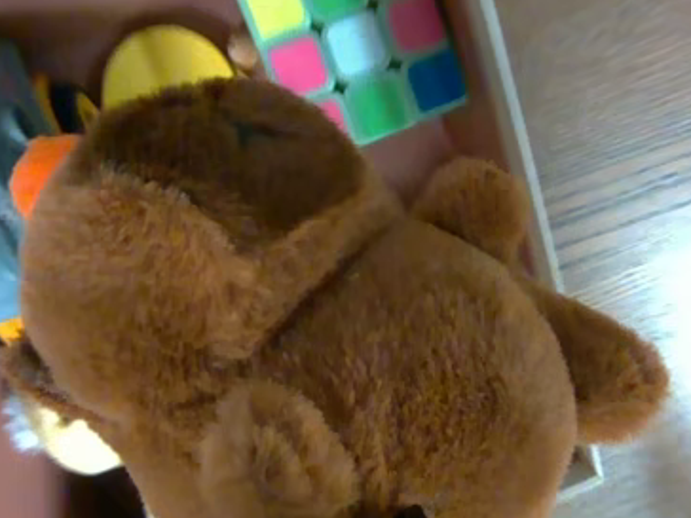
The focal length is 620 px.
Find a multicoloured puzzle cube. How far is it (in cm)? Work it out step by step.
Position in the image: (350, 37)
Endpoints: (271, 76), (441, 12)
Span in the image = √((441 − 271)² + (76 − 12)²) = 182 px
True span ≈ 5.5 cm
Distance = focal length × true span ÷ span in the image = 620 × 5.5 ÷ 182 = 18.7 cm
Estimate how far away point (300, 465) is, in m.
0.08
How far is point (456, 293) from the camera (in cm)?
9.0
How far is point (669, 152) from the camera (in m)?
0.27
